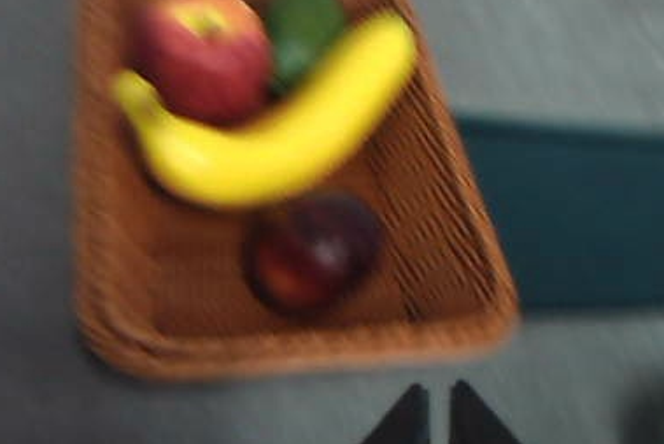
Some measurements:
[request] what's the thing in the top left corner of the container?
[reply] it's a round red fruit with a yellowish patch on top, looks like an apple.
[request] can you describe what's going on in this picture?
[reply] a brown woven basket with some fruit and something green in it sits on a gray surface, next to a flat dark teal object. inside you can see a yellow banana, a red apple-like fruit and a dark purple round fruit. the shot is a bit blurry, and the dark tips of a gripper show at the bottom edge.
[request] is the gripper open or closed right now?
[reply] it looks nearly closed, with just a narrow gap between the two dark fingertips.
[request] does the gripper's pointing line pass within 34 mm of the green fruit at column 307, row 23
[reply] No.
